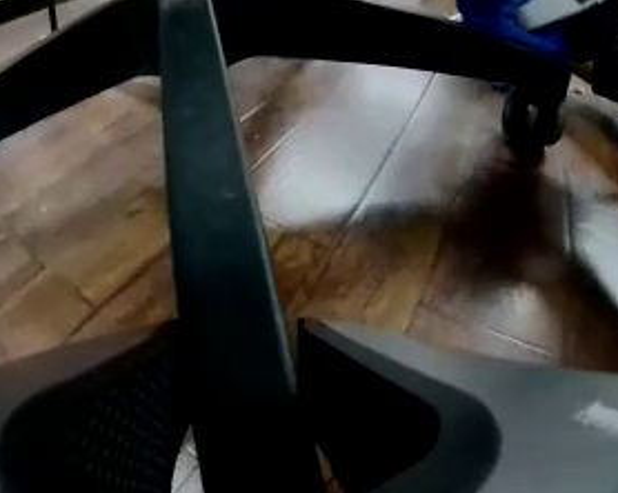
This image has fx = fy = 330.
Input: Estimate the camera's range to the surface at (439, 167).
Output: Around 30.6 centimeters
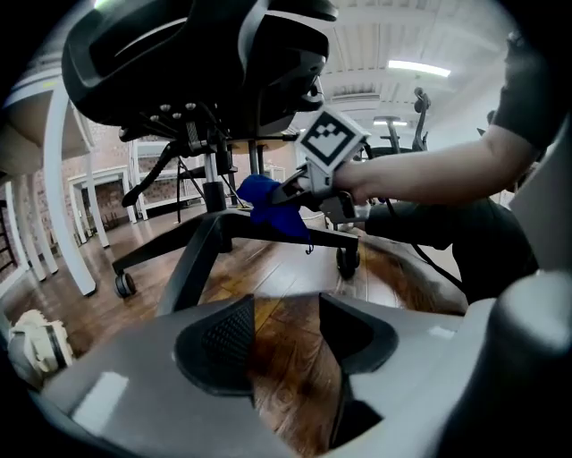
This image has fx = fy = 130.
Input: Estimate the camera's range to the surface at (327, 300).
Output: Around 8.1 centimeters
